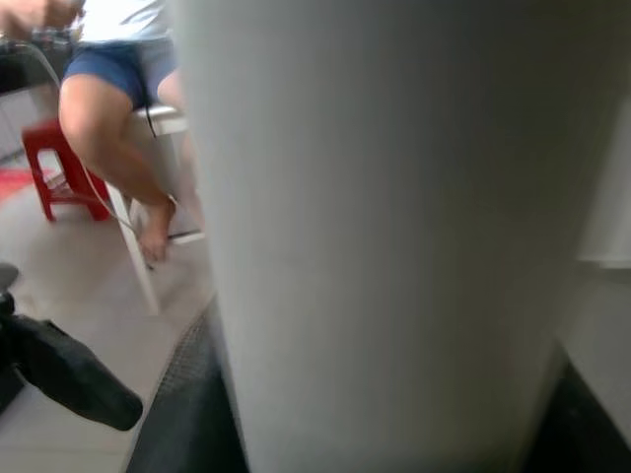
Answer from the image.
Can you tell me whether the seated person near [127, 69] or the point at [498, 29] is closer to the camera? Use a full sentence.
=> In this photo, of the seated person near [127, 69] and the point at [498, 29], the one closer to the camera is the point at [498, 29].
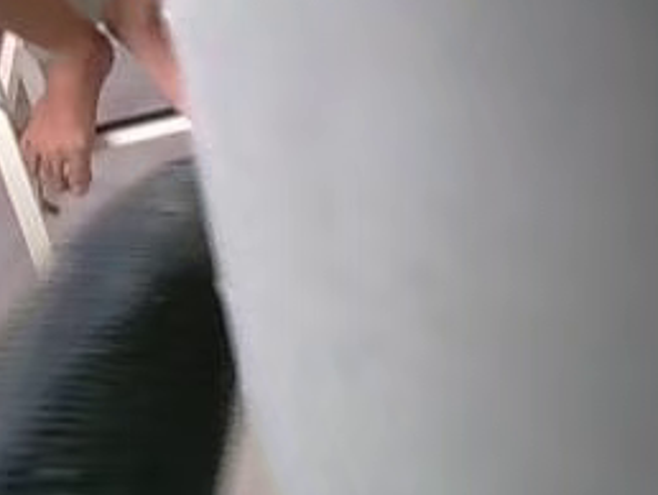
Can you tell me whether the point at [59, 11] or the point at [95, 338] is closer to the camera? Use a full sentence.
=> In this photo, of the point at [59, 11] and the point at [95, 338], the one closer to the camera is the point at [95, 338].
